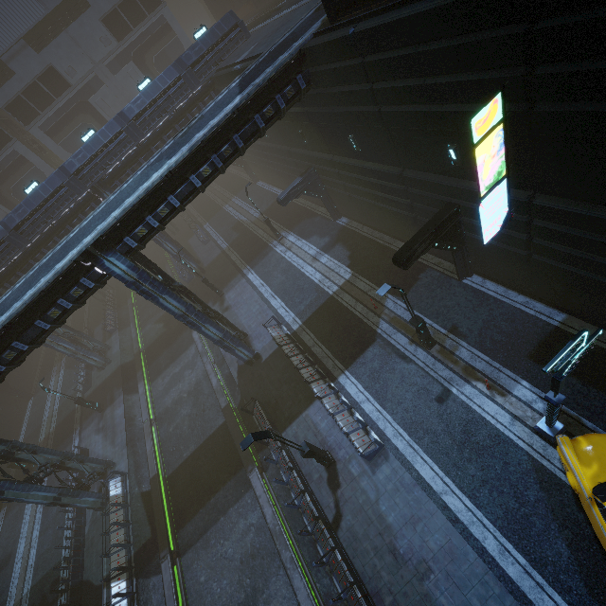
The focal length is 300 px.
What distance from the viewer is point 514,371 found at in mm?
12836

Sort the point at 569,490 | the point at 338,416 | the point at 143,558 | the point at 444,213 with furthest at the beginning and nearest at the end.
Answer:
the point at 143,558, the point at 338,416, the point at 444,213, the point at 569,490

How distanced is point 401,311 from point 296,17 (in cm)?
1794

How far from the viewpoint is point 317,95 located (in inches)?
591

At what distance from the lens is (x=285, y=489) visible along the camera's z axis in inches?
618

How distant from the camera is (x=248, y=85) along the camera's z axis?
13.5 metres

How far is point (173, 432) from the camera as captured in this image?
22812mm

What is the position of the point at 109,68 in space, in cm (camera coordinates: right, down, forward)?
(-2516, -3045, 3938)

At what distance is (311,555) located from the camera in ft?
44.7

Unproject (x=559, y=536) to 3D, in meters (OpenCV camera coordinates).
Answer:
(8.20, 7.47, 9.70)

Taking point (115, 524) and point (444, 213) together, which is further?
point (115, 524)

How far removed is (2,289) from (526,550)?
35.7m

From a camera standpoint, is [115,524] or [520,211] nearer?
[520,211]

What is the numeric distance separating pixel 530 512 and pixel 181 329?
28712 mm

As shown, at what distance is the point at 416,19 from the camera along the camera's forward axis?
859 cm

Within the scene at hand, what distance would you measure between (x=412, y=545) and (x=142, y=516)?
1688 centimetres

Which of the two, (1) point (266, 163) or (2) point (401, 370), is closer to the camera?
(2) point (401, 370)

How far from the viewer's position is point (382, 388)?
15359 mm

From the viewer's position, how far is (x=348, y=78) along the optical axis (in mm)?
12438

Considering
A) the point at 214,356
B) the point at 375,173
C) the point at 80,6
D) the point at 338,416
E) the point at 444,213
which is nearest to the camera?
the point at 444,213

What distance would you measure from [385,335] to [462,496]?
789cm

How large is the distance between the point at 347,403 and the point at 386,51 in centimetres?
1442

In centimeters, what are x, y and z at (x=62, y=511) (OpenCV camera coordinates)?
(-1669, 1446, 2098)
